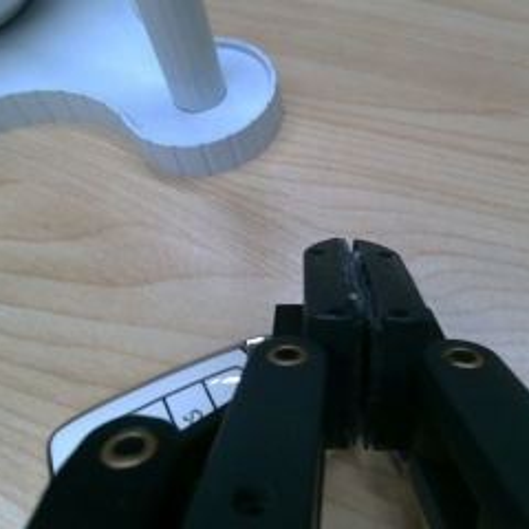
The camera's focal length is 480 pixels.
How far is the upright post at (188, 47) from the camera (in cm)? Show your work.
True size ≈ 2.0 cm
Edge pixels: (156, 61), (213, 37)
Apparent size = √((213 - 156)² + (61 - 37)²) = 62 px
Distance from the camera = focal length · true size / apparent size = 480 · 2.0 / 62 = 15.5 cm
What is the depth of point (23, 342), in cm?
14.4
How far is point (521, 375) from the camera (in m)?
0.129
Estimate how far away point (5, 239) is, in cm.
16.5
